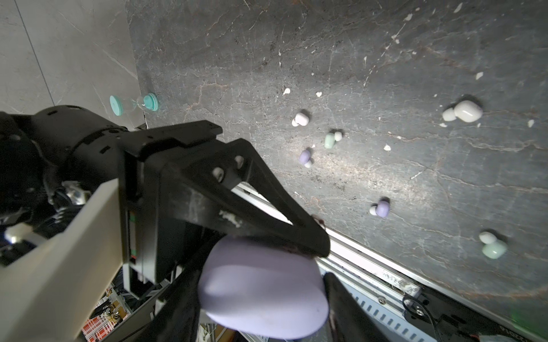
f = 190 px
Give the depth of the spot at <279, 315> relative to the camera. roughly 3.3 in
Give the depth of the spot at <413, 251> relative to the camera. roughly 10.6 in
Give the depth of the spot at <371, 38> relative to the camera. roughly 8.7 in
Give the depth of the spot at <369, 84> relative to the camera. roughly 9.3 in
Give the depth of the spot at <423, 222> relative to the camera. roughly 9.8 in
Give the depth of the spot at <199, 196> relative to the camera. roughly 3.3 in
